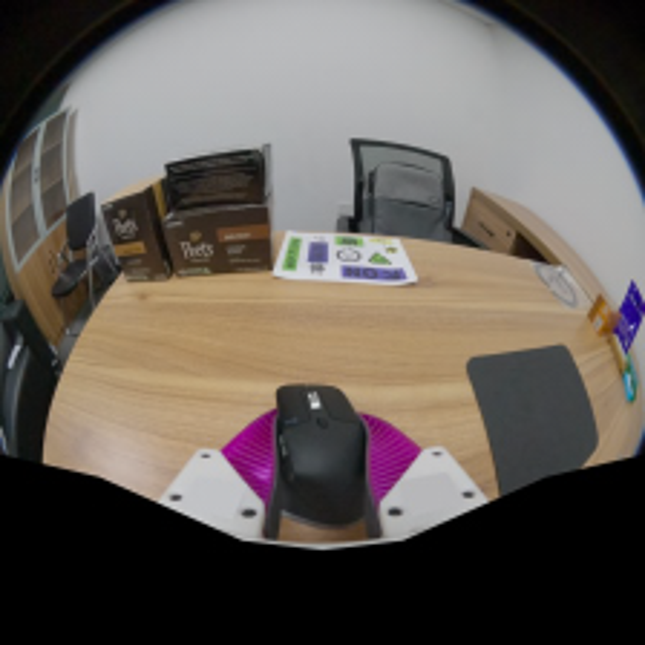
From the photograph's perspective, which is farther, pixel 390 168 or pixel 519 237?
pixel 519 237

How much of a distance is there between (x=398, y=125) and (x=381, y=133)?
125mm

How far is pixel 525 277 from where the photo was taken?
0.392 m

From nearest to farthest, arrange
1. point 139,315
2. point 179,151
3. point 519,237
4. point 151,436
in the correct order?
point 151,436
point 139,315
point 519,237
point 179,151

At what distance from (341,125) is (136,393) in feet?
4.887

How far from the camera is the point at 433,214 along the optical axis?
0.743 meters

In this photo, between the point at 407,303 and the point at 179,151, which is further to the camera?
the point at 179,151

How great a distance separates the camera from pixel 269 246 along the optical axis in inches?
12.34

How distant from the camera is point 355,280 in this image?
333mm

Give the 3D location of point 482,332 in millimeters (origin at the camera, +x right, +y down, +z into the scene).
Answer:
(205, 14, 278)

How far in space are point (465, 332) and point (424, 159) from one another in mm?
836

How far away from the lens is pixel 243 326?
0.879ft

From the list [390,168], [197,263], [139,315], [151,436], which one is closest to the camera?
[151,436]

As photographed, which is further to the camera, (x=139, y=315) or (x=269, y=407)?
(x=139, y=315)

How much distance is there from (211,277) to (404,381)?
28.1cm

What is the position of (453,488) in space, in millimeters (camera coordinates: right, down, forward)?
(48, 62, 68)

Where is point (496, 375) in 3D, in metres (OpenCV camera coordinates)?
(0.196, 0.061, 0.229)

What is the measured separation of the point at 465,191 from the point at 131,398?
6.120 feet

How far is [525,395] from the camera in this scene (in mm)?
207

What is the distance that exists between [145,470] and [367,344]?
25.4 cm

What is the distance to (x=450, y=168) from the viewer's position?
771mm

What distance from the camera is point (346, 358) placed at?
246 mm

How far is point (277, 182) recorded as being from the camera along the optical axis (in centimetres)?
132.9
